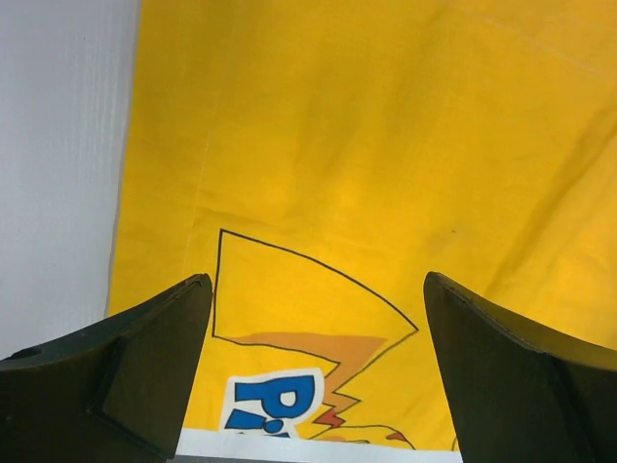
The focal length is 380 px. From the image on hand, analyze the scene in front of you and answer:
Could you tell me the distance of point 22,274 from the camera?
23.9 cm

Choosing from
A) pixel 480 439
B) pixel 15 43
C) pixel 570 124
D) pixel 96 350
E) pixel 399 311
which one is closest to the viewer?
pixel 96 350

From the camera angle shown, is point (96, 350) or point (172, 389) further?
point (172, 389)

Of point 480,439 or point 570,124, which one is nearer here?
point 480,439

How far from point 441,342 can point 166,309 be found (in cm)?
8.9

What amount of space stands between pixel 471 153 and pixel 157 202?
7.63 inches

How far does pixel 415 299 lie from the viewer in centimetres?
28.4

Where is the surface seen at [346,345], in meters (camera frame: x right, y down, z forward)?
(0.030, 0.089, 0.298)

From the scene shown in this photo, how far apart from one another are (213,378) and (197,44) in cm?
23.6

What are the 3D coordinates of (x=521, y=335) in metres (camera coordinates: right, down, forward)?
(0.047, 0.023, 0.083)

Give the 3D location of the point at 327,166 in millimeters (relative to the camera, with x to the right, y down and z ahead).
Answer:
(12, -39, 228)

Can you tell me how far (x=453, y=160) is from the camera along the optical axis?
0.236 metres

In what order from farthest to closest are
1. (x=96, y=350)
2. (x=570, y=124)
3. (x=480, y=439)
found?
(x=570, y=124)
(x=480, y=439)
(x=96, y=350)

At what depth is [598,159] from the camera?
246 mm

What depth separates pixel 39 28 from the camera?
0.181 metres

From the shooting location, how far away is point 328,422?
1.115 ft

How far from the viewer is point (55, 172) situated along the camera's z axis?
0.697 feet

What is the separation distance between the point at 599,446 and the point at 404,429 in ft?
1.111

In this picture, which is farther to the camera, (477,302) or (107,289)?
(107,289)

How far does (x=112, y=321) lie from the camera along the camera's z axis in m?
0.097

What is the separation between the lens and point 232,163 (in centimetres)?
22.1

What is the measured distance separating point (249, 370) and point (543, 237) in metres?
0.242

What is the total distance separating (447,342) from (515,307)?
21.6cm
